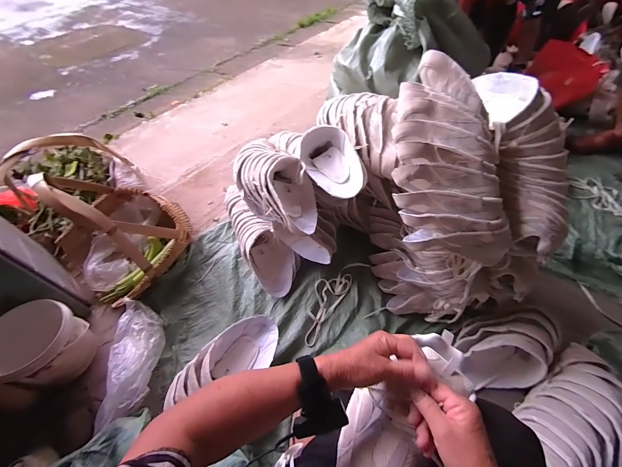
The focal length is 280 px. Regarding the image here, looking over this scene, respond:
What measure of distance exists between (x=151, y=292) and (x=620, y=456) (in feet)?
4.245

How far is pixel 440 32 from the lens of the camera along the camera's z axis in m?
1.064

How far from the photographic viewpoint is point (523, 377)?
74.5 centimetres

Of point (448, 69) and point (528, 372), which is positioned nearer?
point (448, 69)

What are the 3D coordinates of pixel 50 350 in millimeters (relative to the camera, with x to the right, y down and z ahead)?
(-644, 289, 688)

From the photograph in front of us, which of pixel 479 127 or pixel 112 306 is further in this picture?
pixel 112 306

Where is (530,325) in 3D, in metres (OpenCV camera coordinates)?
(0.580, 0.243, 0.735)

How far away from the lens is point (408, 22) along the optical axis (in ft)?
3.412

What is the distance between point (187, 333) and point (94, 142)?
0.850 m

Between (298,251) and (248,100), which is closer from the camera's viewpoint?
(298,251)

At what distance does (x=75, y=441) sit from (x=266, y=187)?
803mm

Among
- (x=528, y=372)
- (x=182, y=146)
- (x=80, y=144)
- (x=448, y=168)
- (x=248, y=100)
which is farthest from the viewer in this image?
(x=248, y=100)

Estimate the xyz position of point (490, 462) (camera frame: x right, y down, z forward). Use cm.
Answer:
(18.2, 23.1, 28.1)

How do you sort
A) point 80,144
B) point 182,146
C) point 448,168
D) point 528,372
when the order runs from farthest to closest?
point 182,146 > point 80,144 > point 528,372 > point 448,168

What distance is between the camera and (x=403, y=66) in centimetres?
109.6

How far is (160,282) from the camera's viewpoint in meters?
0.995

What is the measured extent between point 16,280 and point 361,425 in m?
0.926

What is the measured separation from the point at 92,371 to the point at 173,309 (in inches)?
10.10

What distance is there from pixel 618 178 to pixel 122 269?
2.167 metres

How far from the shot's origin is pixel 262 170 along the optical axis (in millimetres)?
743

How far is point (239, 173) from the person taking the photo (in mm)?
868

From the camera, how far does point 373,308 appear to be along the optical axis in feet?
2.966

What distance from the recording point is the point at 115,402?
66.0cm
